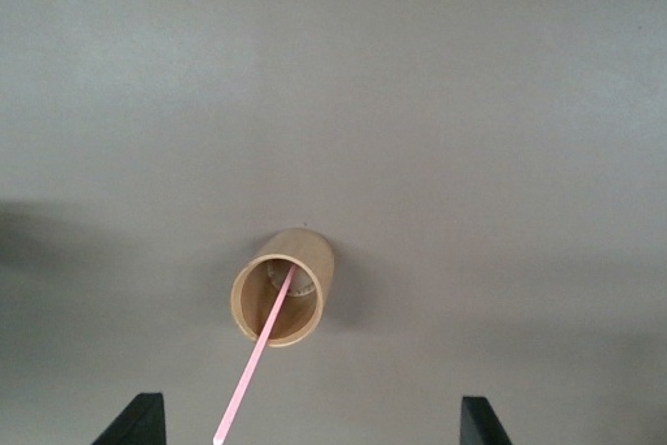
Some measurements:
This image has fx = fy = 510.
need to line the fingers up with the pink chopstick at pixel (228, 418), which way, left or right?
left
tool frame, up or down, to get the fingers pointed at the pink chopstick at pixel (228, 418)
down
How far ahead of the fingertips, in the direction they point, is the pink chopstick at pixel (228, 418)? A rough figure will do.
around 8 in
